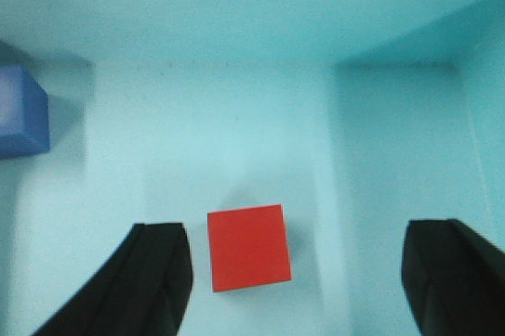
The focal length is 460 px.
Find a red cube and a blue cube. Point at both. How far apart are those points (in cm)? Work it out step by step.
Red cube: at (249, 246), depth ≈ 20.8 cm
Blue cube: at (14, 111), depth ≈ 21.7 cm
Difference across the image ≈ 12.7 cm
Depth difference = 21.7 − 20.8 = 0.9 cm
Straight-line distance = √(difference across the image² + depth difference²) = √(12.7² + 0.9²) = 12.7 cm
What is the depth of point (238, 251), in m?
0.21
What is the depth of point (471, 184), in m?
0.28
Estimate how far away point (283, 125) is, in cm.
27.1
